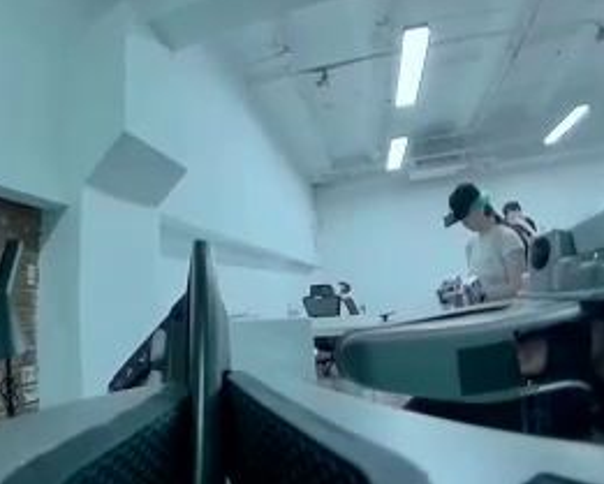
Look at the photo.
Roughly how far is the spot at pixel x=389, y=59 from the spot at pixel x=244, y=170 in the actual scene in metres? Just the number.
2.10
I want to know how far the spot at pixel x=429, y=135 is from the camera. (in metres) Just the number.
5.48
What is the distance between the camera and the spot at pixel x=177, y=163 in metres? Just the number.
1.14
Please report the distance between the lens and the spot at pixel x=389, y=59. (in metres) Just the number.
3.40
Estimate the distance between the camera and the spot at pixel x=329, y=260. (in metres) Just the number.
5.54
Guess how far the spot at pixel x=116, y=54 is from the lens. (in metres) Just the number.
0.88
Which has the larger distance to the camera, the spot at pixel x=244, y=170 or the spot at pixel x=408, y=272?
spot at pixel x=408, y=272
